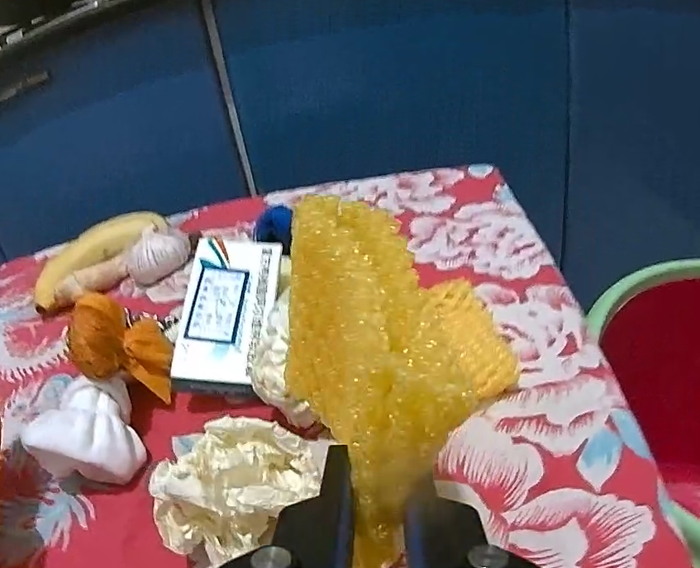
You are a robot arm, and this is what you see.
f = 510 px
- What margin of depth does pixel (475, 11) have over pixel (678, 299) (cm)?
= 26.0
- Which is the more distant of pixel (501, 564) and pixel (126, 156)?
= pixel (126, 156)
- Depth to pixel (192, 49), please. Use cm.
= 54.6
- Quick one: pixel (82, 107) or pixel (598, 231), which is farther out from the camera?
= pixel (598, 231)
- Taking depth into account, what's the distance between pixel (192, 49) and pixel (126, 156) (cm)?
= 15.9
